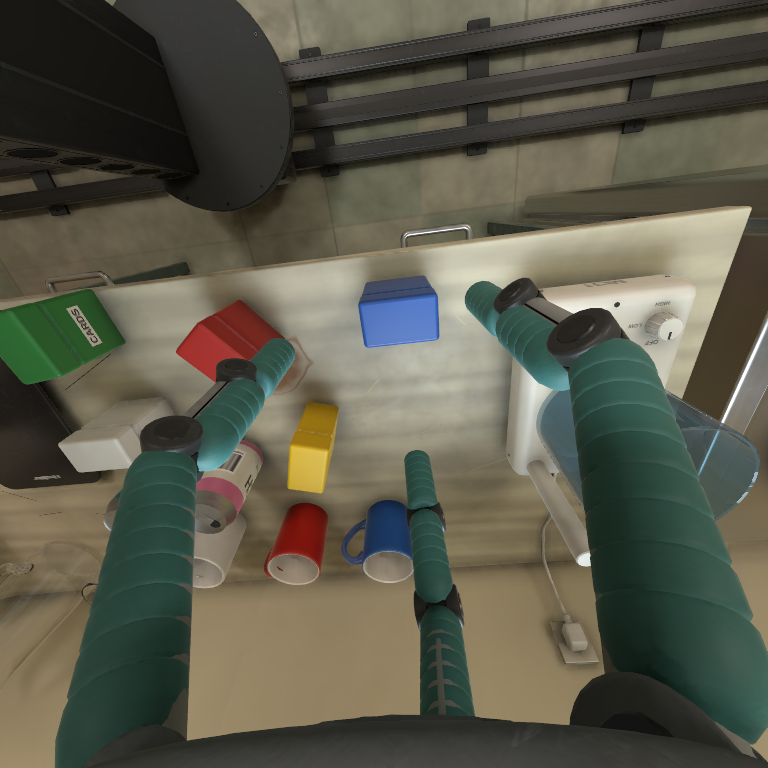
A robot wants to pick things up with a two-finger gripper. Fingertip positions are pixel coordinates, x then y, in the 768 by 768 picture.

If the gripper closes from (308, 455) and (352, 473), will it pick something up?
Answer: No

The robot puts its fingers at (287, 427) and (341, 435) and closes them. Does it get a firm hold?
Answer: Yes

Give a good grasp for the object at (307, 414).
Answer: [[285, 449], [338, 456]]

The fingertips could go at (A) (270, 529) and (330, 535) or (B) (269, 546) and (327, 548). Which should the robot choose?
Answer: B

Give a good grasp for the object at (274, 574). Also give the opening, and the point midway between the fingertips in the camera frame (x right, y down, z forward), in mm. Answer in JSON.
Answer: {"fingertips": [[269, 545], [326, 556]], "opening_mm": 90, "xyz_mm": [-134, 262, 507]}

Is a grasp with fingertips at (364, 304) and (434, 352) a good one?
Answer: No

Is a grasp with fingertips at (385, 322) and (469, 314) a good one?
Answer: No

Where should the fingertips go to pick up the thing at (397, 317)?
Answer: [[383, 275], [407, 345]]

